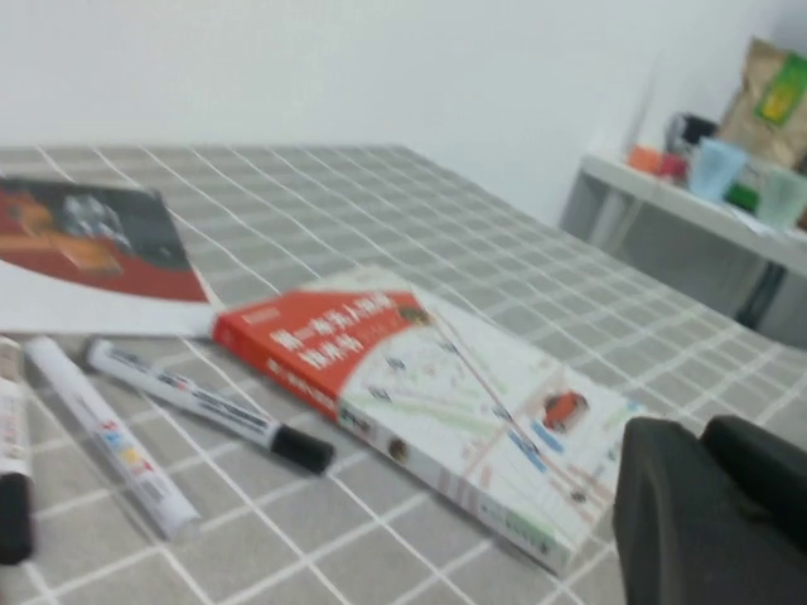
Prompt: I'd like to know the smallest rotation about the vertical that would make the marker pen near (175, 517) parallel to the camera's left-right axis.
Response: 45°.

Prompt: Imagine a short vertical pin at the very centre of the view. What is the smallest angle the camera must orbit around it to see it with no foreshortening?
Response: 26°.

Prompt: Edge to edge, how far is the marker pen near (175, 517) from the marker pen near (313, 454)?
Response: 1.3 centimetres.

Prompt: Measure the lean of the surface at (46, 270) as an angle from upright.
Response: 90°.

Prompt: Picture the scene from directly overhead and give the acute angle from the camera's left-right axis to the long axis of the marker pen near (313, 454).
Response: 19°.

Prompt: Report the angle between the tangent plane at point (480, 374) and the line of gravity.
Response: 89°.

